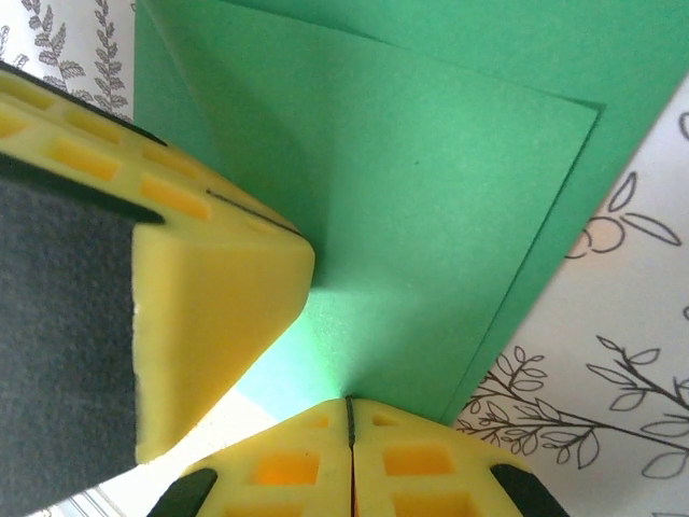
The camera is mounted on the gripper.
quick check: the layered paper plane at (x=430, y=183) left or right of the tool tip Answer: right
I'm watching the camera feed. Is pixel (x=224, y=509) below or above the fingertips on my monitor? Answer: below
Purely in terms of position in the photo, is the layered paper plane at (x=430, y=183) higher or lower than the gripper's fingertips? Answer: higher
